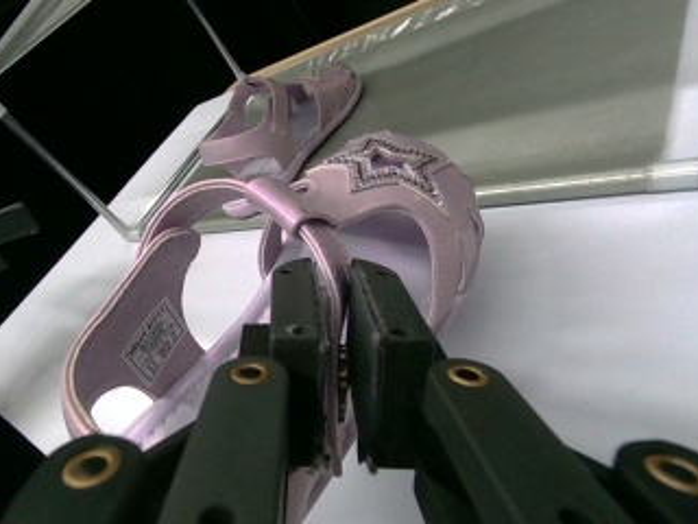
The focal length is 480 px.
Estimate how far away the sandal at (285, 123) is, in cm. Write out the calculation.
Real span ≈ 7.7 cm
Endpoints: (240, 83), (315, 149)
Span in pixels = √((315 - 240)² + (149 - 83)²) = 100 px
Depth = focal length × real span / span in pixels = 480 × 7.7 / 100 = 37.0 cm
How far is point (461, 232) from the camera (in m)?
0.145
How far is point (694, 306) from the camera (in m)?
0.152
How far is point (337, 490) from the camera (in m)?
0.184
